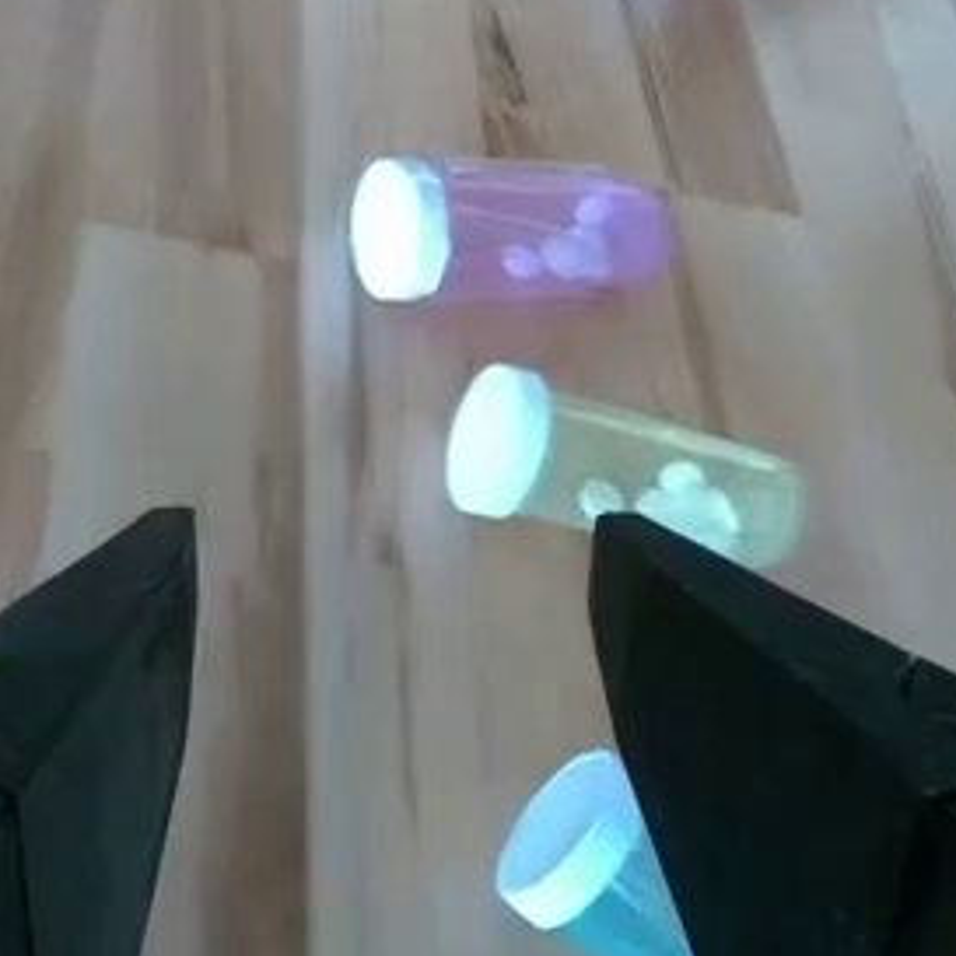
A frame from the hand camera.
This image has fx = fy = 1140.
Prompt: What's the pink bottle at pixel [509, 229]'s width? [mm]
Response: 27 millimetres

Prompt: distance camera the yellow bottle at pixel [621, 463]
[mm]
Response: It's about 201 millimetres away.

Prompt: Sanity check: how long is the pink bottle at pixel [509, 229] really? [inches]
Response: Estimated 2.6 inches.

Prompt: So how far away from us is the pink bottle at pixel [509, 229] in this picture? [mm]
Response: Maybe 216 millimetres.

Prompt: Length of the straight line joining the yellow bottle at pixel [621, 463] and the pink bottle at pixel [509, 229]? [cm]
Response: My estimate is 4.9 centimetres.

